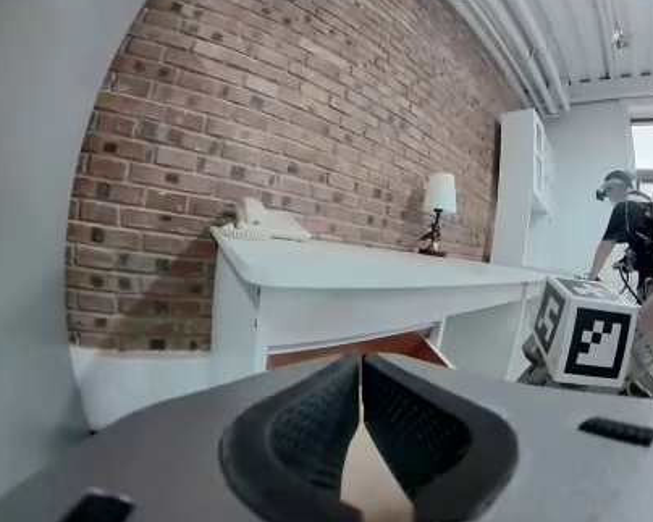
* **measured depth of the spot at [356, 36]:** 0.767m.
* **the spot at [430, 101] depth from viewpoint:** 1.047m.
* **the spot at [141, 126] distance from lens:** 0.526m.
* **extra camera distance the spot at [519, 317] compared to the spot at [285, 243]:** 0.169m.
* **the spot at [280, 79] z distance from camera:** 0.680m.
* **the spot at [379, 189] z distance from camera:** 0.970m.
